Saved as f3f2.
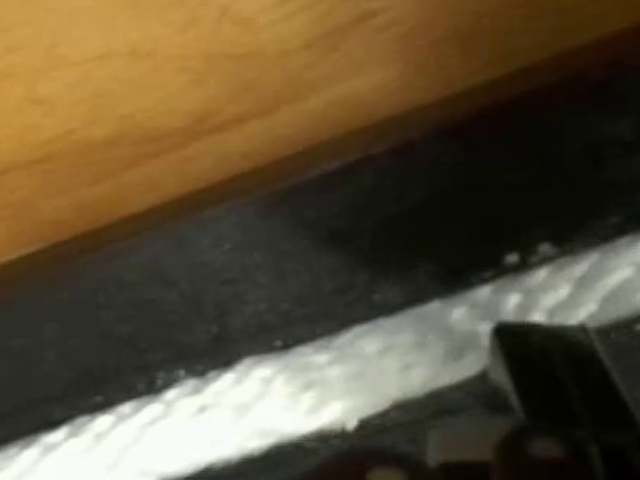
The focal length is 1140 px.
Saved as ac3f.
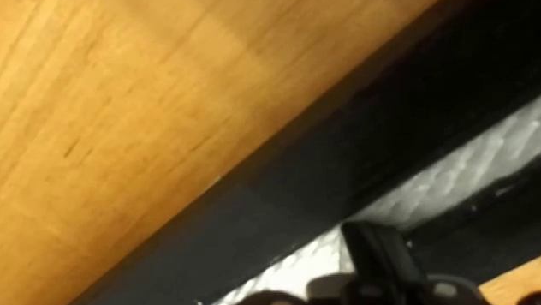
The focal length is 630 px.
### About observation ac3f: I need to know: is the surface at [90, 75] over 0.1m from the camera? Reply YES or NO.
YES.

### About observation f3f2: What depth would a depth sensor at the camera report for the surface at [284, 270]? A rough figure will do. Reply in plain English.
About 0.18m.

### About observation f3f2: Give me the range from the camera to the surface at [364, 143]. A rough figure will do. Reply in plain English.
Somewhere near 0.17m.

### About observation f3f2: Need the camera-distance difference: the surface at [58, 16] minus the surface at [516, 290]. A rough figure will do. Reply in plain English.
By about 0.05m.

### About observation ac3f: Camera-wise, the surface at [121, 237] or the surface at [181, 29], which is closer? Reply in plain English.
The surface at [181, 29].

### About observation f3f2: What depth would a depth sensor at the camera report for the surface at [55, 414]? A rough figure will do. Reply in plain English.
The surface at [55, 414] sits about 0.19m away.

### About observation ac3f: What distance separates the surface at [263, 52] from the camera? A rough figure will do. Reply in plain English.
Depth: 0.21m.

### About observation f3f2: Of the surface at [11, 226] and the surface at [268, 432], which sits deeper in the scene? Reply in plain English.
The surface at [11, 226], by depth.

